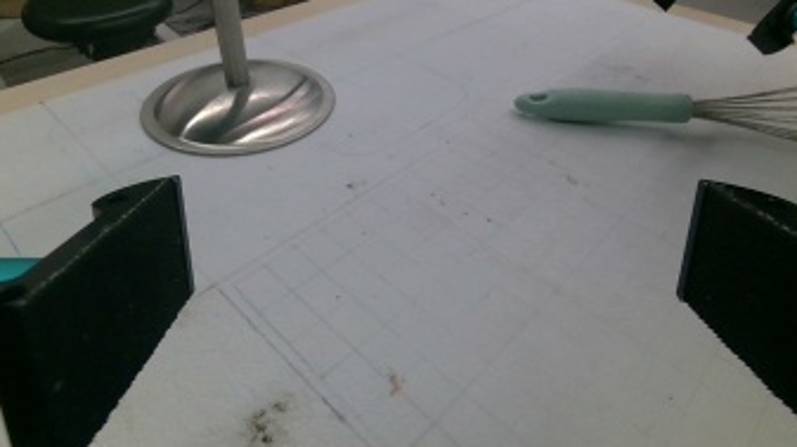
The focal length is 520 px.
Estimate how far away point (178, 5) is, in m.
2.278
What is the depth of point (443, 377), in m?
0.227
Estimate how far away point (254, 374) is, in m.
0.225
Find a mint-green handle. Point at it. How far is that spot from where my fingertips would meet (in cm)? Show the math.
Where the fingertips would meet: pixel (426, 204), depth ≈ 11.4 cm
Mint-green handle: pixel (582, 105), depth ≈ 38.6 cm
Ahead = object depth − fingertip depth = 38.6 − 11.4 = 27.2 cm
Right of the fingertips ≈ 14.1 cm
Down from the fingertips ≈ -5.6 cm
Total distance = √(ahead² + right² + down²) = √(27.2² + 14.1² + (-5.6)²) = 31.1 cm
